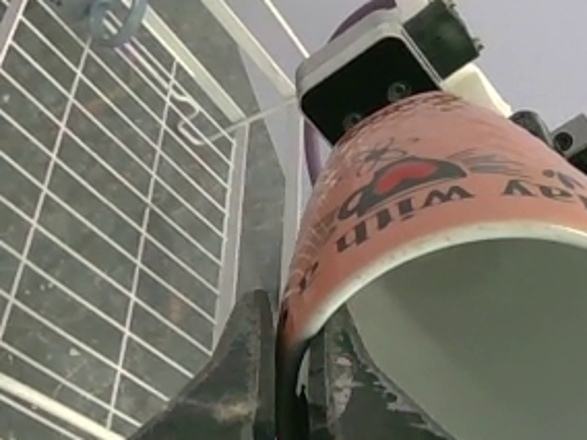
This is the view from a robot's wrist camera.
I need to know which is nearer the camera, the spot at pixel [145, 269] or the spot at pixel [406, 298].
The spot at pixel [406, 298]
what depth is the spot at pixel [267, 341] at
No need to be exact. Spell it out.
One hundred twenty millimetres
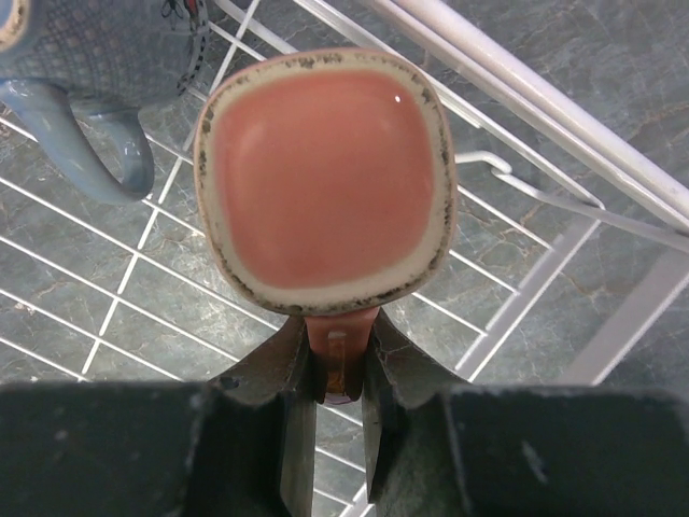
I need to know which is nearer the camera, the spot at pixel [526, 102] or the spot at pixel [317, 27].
The spot at pixel [526, 102]
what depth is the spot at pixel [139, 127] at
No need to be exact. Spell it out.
One hundred fifty-six millimetres
